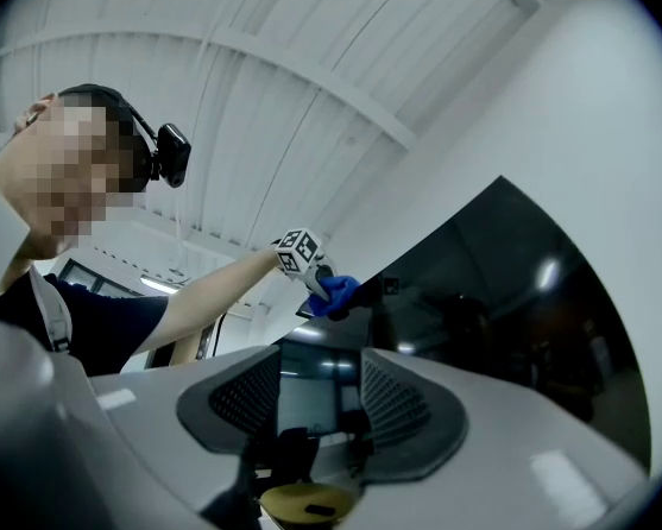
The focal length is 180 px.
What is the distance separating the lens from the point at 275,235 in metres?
1.854

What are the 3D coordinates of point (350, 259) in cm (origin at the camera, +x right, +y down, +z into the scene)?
(14.4, -4.0, 135.4)

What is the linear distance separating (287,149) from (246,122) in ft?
1.166

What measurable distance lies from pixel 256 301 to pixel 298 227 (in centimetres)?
185.7

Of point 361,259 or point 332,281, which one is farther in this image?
point 361,259

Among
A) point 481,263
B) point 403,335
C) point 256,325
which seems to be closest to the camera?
point 481,263

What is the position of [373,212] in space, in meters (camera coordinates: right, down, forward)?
(0.316, -0.387, 1.275)

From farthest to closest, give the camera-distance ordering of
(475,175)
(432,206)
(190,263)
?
1. (190,263)
2. (432,206)
3. (475,175)

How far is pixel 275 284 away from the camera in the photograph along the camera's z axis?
8.337ft

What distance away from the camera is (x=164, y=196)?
1.340 metres

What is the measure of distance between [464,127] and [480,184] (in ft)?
1.420

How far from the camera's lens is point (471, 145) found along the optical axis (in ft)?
2.177

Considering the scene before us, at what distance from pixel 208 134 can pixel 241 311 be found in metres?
2.829

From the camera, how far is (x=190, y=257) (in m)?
2.052

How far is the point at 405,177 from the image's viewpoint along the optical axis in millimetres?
1053

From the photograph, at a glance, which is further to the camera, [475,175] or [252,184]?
[252,184]

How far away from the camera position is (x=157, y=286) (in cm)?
173.2

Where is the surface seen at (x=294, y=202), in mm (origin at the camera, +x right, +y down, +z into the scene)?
(-332, -567, 1555)

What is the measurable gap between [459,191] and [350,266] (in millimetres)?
846

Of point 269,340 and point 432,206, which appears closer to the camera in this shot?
point 432,206

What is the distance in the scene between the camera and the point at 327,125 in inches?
42.30

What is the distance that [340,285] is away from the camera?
43.9 cm

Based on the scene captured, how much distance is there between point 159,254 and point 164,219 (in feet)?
2.785
